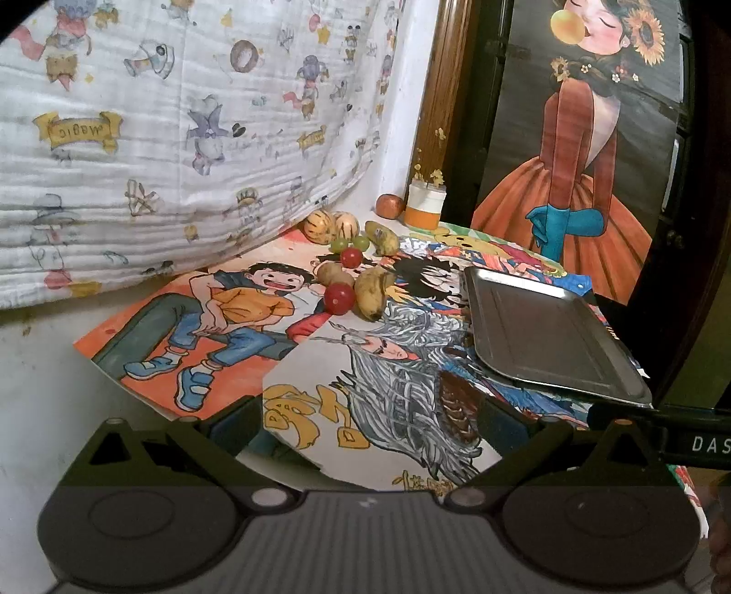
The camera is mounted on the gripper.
[request] How far is the surface at (x=128, y=252) from where the picture was taken?
[reply] 0.212 metres
[request] How far is the surface at (x=339, y=302) from where the picture was taken?
[reply] 0.301 metres
[request] How far is the surface at (x=191, y=174) from where the picture was taken?
[reply] 0.240 metres
[request] How far is the surface at (x=179, y=373) from where the picture was taken?
[reply] 0.191 metres
